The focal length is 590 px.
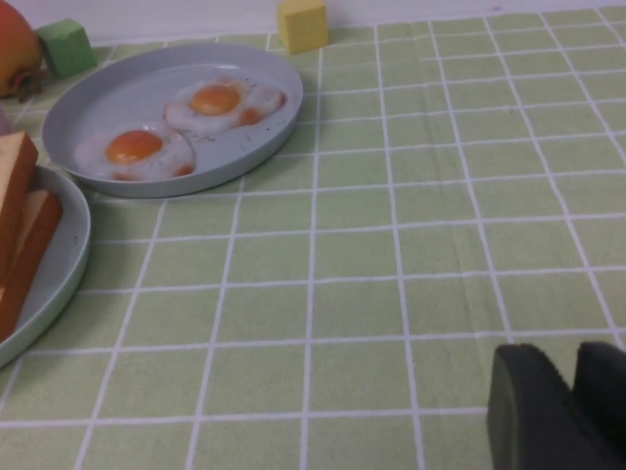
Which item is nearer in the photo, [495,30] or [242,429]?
[242,429]

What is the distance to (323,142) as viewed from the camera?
40.7 cm

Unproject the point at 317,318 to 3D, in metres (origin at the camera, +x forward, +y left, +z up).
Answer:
(0.293, -0.002, -0.042)

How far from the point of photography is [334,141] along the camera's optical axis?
1.335 ft

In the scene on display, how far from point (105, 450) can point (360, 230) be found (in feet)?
0.56

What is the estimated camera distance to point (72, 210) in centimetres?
36.3

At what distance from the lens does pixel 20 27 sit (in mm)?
469

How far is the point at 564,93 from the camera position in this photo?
42.3 cm

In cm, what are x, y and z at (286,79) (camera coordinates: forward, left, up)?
(45.6, 2.0, 11.9)

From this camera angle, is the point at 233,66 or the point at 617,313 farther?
the point at 233,66

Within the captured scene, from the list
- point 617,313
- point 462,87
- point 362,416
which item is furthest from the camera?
point 462,87

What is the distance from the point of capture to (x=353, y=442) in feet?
0.80

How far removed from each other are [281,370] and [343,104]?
0.772 feet

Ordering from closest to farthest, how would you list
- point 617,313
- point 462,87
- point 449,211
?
point 617,313 → point 449,211 → point 462,87

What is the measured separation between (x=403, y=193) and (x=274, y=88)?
154 mm

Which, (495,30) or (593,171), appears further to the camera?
(495,30)

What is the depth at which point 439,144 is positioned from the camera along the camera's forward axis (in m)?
0.39

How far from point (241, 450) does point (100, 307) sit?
4.64 inches

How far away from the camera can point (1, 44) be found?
0.46 metres

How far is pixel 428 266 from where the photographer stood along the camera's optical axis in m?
0.31

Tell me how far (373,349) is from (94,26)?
1.456 feet

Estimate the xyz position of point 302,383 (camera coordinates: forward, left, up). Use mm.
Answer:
(267, 5, -67)

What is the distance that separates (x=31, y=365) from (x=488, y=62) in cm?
38.2
